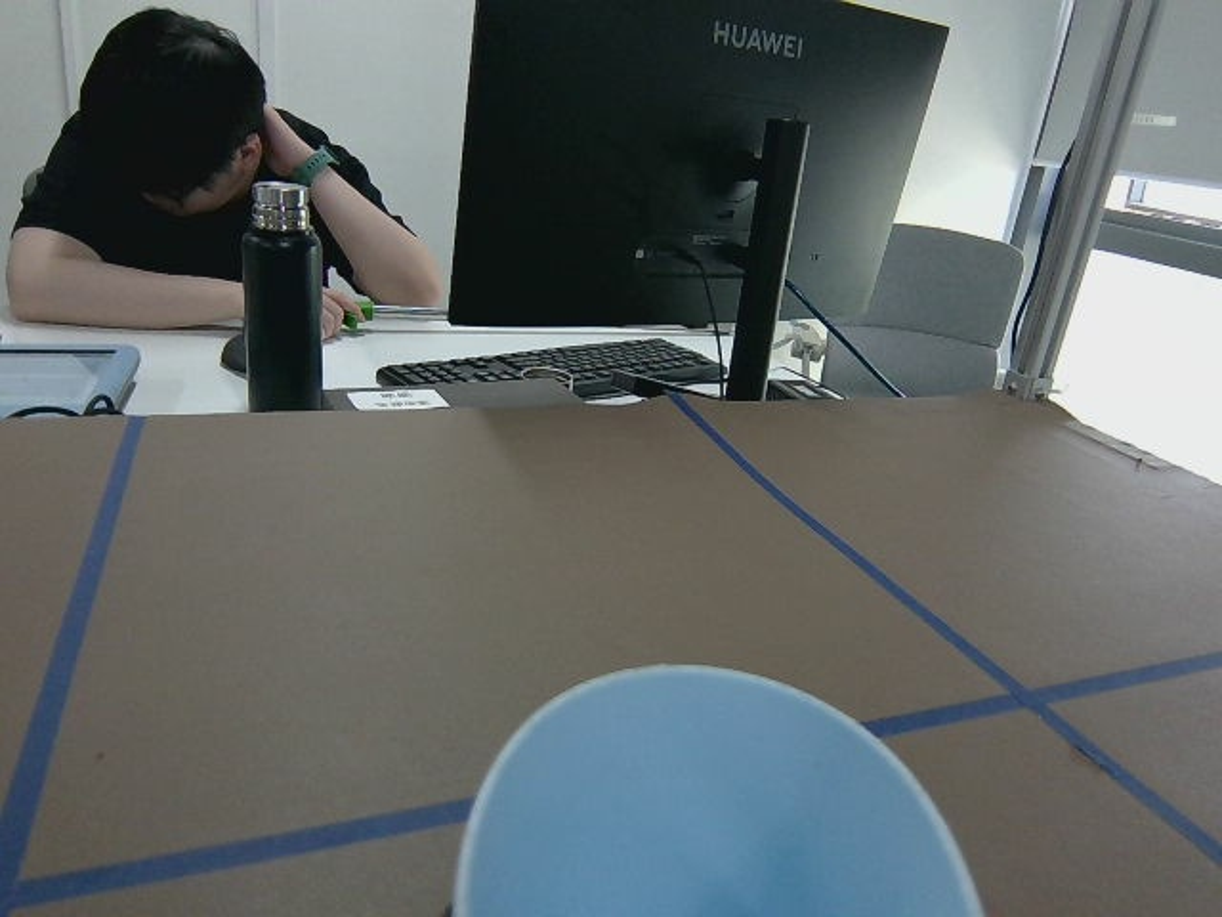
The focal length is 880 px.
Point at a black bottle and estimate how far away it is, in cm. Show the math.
Position in the image: (281, 253)
Opposite edges: (245, 296), (321, 296)
Apparent span = 321 − 245 = 76 px
Physical span ≈ 6.8 cm
Depth = focal length × physical span / apparent span = 880 × 6.8 / 76 = 78.7 cm
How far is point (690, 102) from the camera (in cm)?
78.2
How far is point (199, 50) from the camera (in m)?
1.020
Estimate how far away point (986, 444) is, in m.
0.734
